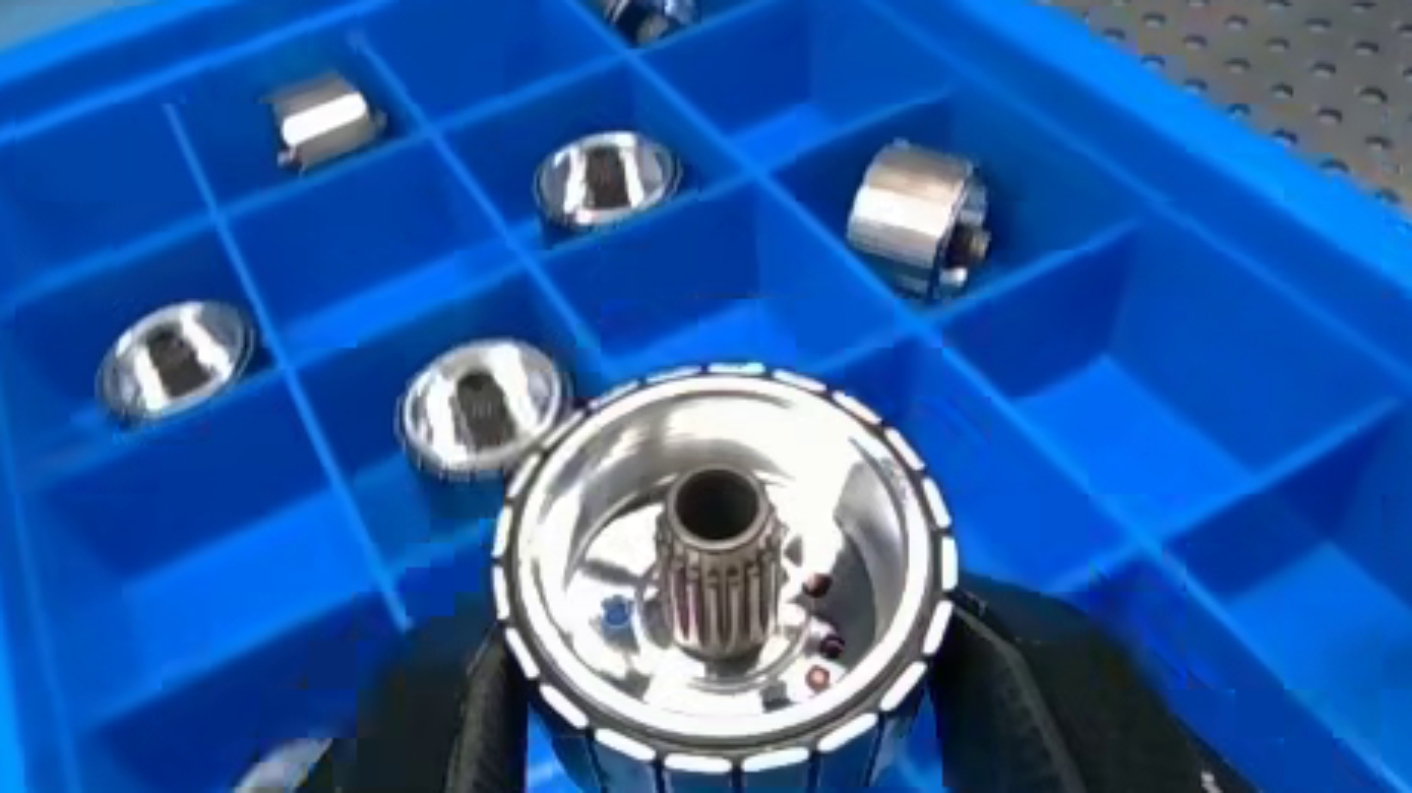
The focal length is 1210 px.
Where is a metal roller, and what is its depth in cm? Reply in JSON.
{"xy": [724, 602], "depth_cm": 9.5}
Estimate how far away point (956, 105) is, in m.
0.264
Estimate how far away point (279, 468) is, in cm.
23.7
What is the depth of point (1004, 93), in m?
0.252
